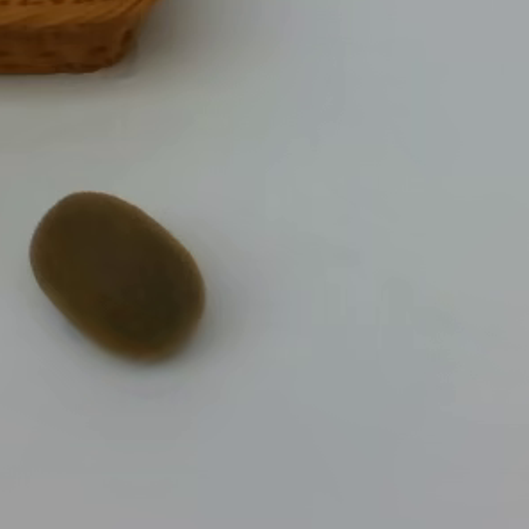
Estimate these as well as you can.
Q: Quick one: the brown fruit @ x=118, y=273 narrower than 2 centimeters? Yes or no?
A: No.
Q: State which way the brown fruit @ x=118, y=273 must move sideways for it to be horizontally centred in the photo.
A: right
